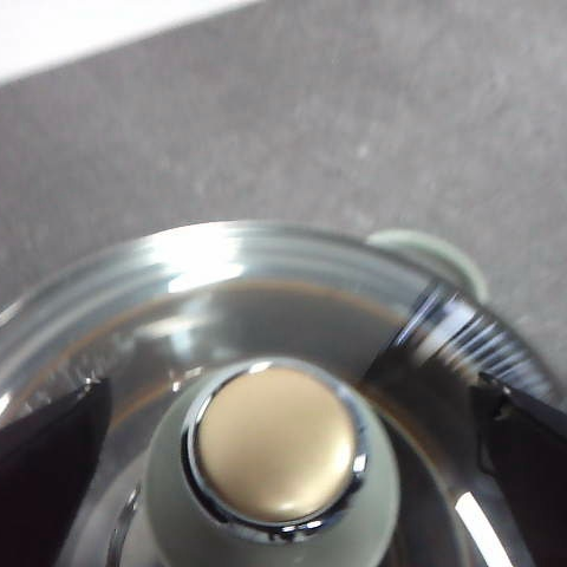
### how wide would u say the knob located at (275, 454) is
1.5 inches

